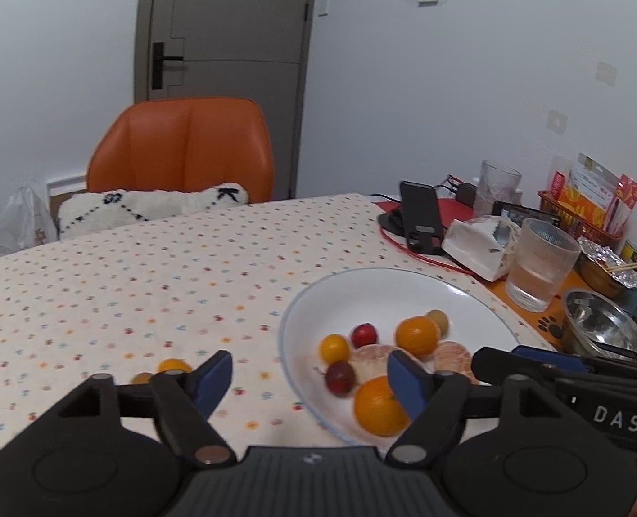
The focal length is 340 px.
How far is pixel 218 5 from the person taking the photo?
1224 mm

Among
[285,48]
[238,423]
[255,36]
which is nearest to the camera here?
[238,423]

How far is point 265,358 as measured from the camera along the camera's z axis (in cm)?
26.8

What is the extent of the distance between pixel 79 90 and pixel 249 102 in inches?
43.03

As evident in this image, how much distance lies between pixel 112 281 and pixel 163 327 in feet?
0.36

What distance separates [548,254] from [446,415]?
1.184ft

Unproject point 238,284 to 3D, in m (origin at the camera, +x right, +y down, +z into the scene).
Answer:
(-0.085, 0.027, 0.350)

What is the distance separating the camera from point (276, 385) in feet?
0.80

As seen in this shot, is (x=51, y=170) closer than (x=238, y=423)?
No

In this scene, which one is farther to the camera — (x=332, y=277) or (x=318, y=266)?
(x=318, y=266)

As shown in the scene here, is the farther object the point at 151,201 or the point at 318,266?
the point at 151,201

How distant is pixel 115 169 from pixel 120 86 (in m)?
0.91

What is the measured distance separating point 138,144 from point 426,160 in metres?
0.89

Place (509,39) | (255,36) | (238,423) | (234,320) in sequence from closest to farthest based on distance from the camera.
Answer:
(238,423) < (234,320) < (509,39) < (255,36)

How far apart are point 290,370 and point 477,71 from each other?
996mm

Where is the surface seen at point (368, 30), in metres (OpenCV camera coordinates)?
(0.211, -0.949, 1.147)

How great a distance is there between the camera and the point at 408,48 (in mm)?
1005

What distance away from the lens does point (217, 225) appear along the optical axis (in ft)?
1.54

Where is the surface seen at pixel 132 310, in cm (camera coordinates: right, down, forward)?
(-18.4, 5.0, 29.4)

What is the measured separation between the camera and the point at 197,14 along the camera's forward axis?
1202 millimetres

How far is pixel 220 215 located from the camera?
0.50 metres

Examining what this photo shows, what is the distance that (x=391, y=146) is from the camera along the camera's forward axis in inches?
47.73

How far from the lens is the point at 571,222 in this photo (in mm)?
559
